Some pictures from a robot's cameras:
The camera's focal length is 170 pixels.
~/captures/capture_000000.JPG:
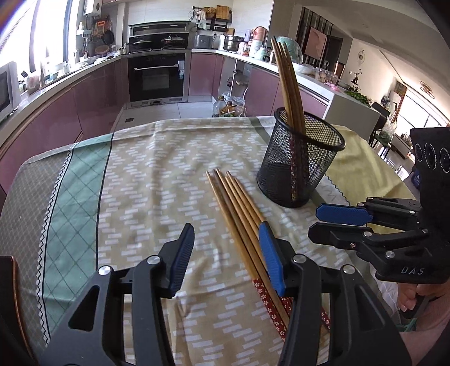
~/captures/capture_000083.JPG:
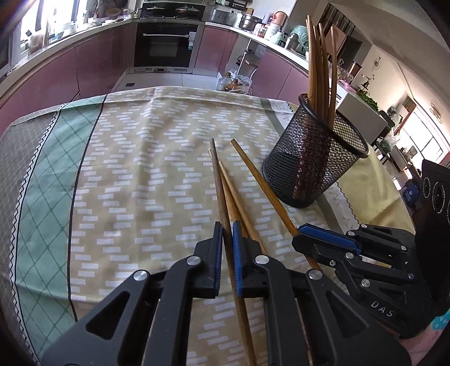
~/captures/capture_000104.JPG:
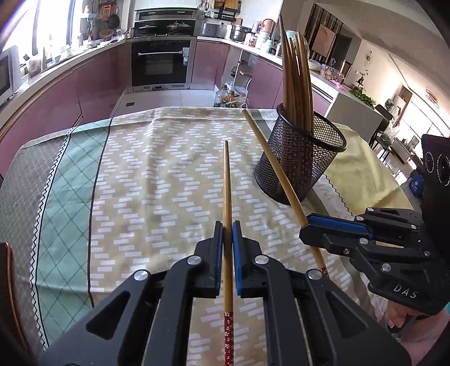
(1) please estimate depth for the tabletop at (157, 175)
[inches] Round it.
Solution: 8 inches from the camera.
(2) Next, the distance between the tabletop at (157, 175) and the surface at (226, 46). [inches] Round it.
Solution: 87 inches
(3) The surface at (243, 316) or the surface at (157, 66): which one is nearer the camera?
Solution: The surface at (243, 316), I think.
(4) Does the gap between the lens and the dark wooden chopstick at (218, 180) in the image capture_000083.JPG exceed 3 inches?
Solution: yes
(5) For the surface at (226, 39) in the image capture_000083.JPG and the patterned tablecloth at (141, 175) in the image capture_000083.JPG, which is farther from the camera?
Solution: The farther one is the surface at (226, 39) in the image capture_000083.JPG.
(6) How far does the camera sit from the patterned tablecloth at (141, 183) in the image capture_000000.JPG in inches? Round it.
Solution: Maybe 8 inches.
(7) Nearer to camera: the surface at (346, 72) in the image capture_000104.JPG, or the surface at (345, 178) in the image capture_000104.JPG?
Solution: The surface at (345, 178) in the image capture_000104.JPG, by the look of it.
